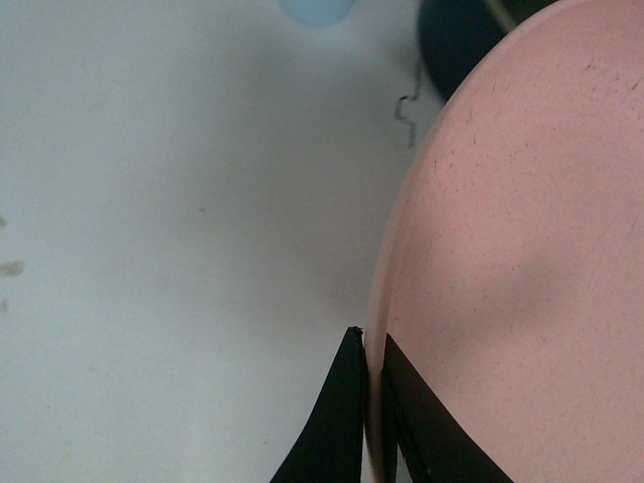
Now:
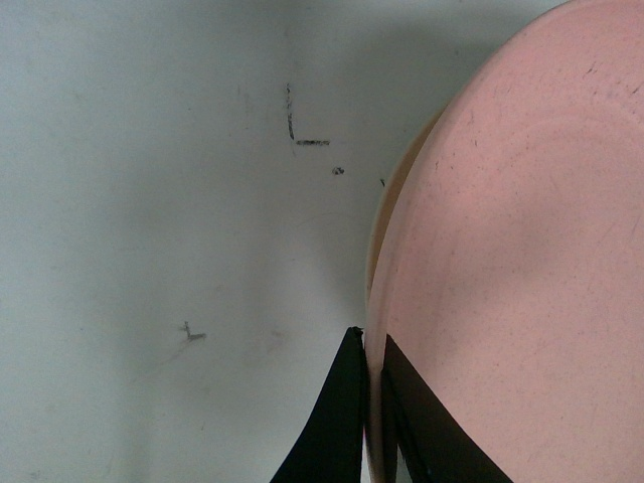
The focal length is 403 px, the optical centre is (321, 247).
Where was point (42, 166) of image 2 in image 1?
hidden
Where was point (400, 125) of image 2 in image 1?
hidden
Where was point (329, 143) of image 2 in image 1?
hidden
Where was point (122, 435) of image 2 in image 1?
hidden
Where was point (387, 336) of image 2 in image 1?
on the gripper
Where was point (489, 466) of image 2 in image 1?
on the gripper
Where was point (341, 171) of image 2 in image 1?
hidden
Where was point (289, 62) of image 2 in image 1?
hidden
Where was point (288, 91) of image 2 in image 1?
hidden
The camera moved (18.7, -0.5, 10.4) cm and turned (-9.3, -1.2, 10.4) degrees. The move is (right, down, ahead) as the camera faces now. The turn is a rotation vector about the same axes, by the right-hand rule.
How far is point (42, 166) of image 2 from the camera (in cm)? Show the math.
Match in image 1: hidden, so can't triangulate
Estimated depth ~ 17.4 cm
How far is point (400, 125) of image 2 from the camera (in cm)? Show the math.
Match in image 1: hidden, so can't triangulate
Estimated depth ~ 20.1 cm
